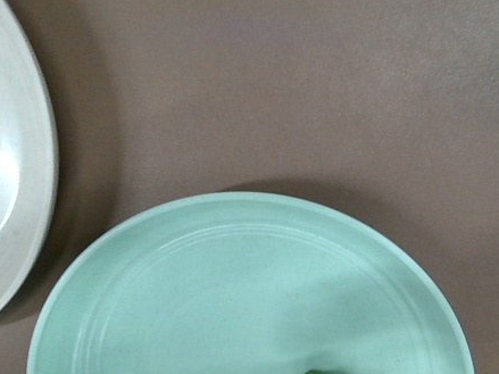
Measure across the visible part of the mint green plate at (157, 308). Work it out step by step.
Real size: about 18.9 cm
Edge pixels: (28, 351), (470, 351)
Size in the image = 470 - 28 = 442 px
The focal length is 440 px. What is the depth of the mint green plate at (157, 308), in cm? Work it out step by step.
Distance = focal length * real size / size in the image = 440 * 18.9 / 442 = 18.8 cm
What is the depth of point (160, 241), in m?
0.192
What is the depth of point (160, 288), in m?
0.204
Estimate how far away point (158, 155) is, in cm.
19.7
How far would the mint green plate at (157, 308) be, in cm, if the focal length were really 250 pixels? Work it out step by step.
Distance = focal length * real size / size in the image = 250 * 18.9 / 442 = 10.7 cm
